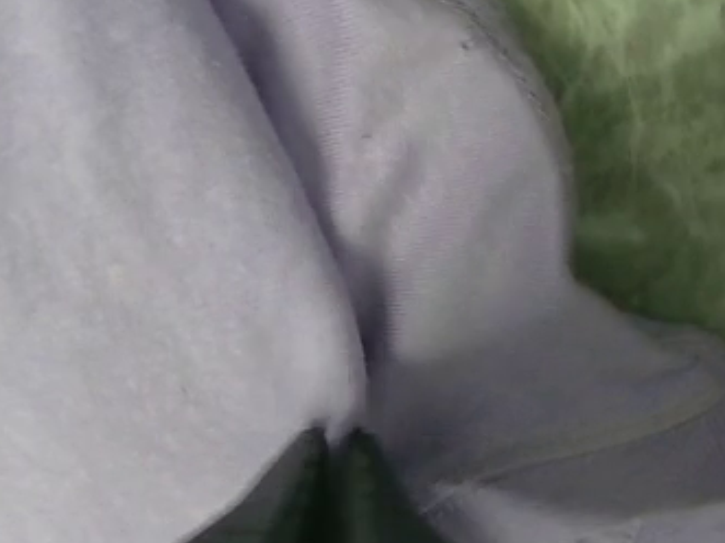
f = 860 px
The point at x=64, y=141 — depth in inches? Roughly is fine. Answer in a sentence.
Along the camera's viewing axis, the point at x=64, y=141 is 5 inches out.
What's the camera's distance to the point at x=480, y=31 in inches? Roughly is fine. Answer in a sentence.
The range from the camera to the point at x=480, y=31 is 5 inches.
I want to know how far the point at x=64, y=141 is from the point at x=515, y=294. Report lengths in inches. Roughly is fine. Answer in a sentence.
A straight line from the point at x=64, y=141 to the point at x=515, y=294 would be 3 inches long.
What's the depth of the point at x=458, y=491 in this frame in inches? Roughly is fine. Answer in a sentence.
The point at x=458, y=491 appears at a camera distance of 6 inches.
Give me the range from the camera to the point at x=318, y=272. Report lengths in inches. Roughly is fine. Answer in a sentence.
The point at x=318, y=272 appears at a camera distance of 5 inches.
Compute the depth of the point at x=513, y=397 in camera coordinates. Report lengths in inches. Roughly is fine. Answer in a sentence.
The depth of the point at x=513, y=397 is 5 inches.
